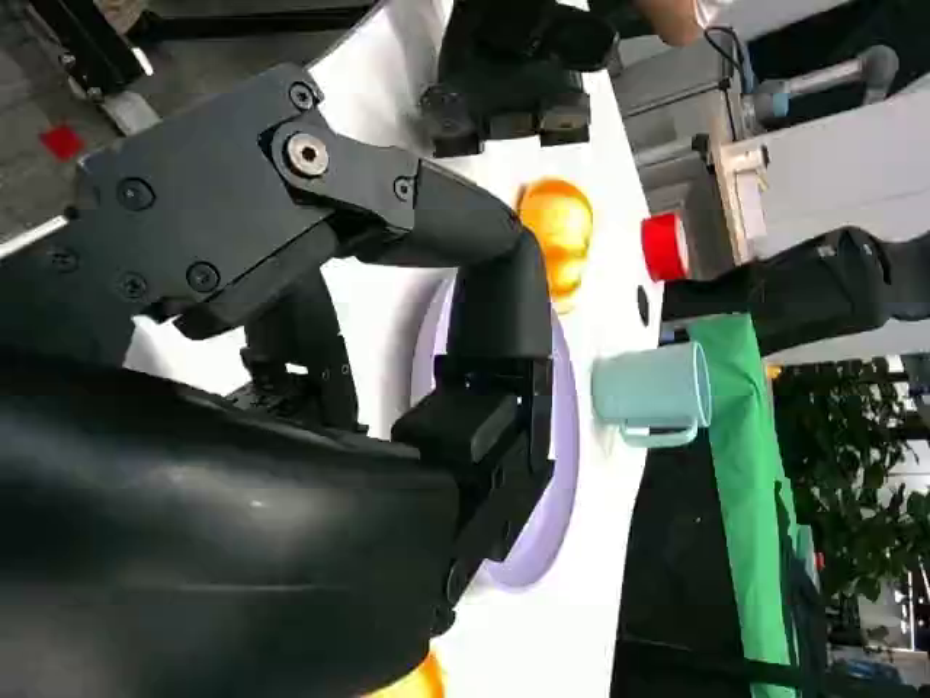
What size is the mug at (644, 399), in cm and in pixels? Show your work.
Actual size ≈ 11.1 cm
Endpoints: (595, 407), (709, 390)
Size in the image = sqrt((709 - 595)^2 + (407 - 390)^2) = 115 px
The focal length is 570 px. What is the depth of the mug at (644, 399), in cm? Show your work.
Distance = focal length * actual size / size in the image = 570 * 11.1 / 115 = 55.0 cm
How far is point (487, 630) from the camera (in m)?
0.33
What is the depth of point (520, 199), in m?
0.45
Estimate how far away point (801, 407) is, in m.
3.47
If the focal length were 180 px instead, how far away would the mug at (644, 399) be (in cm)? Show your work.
Distance = focal length * actual size / size in the image = 180 * 11.1 / 115 = 17.4 cm
